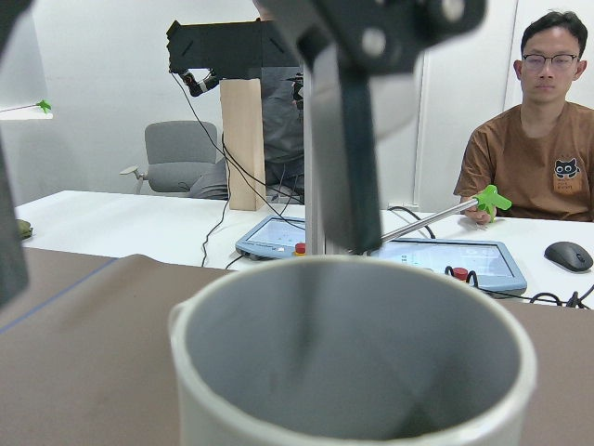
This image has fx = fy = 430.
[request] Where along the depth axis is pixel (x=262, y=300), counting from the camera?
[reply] 136 mm.
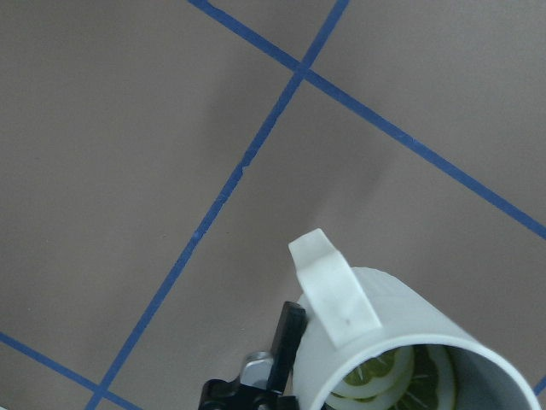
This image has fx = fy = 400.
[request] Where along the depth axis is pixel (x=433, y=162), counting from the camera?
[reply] 372 mm.
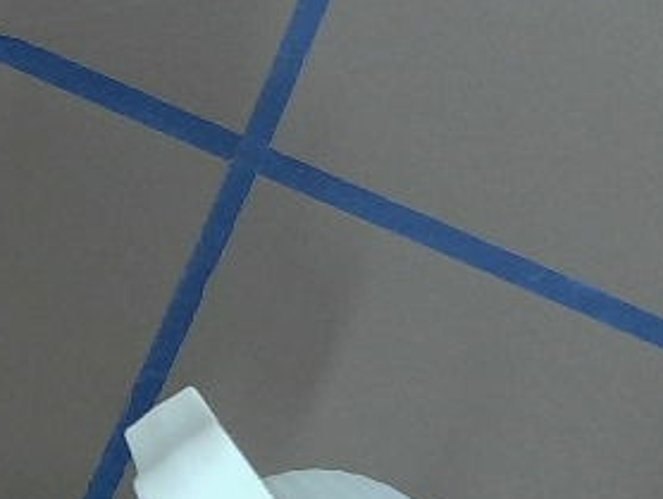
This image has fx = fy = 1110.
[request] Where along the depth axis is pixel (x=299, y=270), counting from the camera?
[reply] 366 mm.
